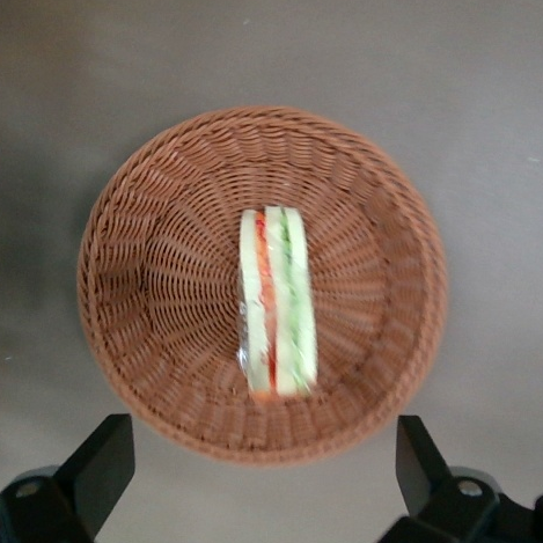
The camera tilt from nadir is 12°.
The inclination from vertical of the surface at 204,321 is 86°.
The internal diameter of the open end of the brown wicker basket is 27.4 centimetres.
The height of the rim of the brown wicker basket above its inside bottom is 4.2 centimetres.
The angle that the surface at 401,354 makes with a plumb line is 28°.
